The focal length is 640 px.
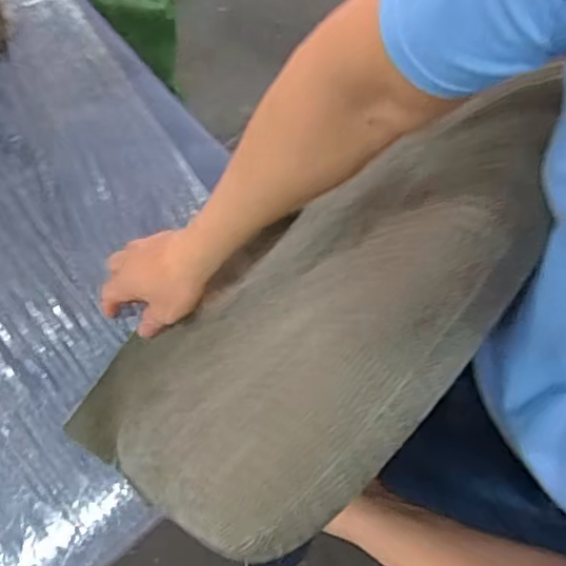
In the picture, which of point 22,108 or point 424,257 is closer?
point 424,257

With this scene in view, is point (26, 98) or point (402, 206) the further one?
point (26, 98)

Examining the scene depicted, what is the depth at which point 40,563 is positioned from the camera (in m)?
0.630

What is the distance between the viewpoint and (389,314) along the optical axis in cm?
34.0

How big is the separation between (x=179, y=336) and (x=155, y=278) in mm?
100

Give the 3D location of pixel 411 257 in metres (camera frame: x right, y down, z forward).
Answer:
(0.072, -0.014, 0.368)

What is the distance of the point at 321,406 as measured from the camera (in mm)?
321

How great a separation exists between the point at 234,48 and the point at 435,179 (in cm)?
128.9

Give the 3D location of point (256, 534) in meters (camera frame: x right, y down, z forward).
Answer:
(-0.013, 0.123, 0.307)

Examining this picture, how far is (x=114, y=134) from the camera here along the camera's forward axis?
769 millimetres

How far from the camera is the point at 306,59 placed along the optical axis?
16.92 inches

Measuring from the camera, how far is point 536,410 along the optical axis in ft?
1.292

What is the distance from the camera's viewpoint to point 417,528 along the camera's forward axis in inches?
19.15

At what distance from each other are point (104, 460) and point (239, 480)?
1.243ft

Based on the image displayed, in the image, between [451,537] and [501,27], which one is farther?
[451,537]

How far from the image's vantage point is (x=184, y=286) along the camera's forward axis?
58.4cm

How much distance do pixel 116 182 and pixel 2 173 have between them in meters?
0.134

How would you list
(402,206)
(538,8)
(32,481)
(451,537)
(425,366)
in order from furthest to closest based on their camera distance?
(32,481) → (451,537) → (402,206) → (425,366) → (538,8)

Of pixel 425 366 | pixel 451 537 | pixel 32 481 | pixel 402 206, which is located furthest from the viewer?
pixel 32 481

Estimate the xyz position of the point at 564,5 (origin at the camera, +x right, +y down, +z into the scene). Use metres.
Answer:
(0.115, -0.114, 0.278)

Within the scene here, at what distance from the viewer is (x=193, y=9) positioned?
5.246 ft

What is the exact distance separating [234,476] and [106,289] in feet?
1.222

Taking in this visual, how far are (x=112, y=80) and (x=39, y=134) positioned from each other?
0.114 m
